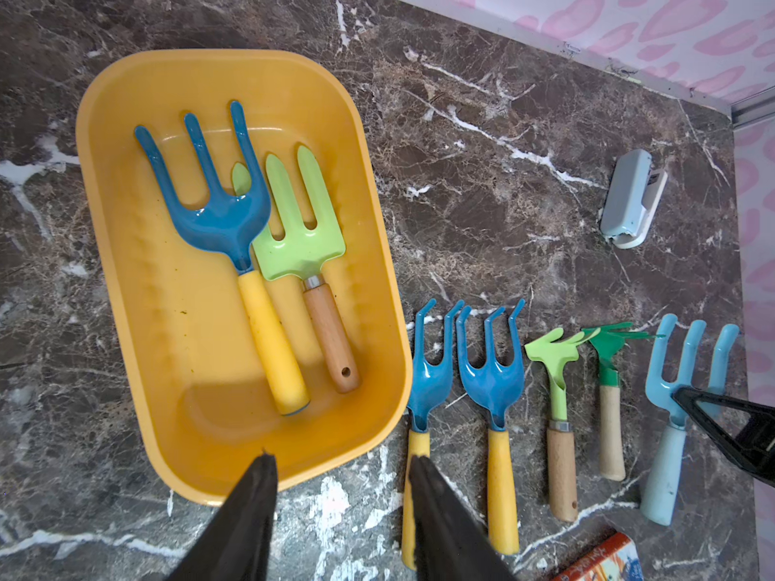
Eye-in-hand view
The yellow-orange storage box is roughly 6.4 inches across.
In this image, the depth of the yellow handle at <273, 344> is roughly 9.3 inches.
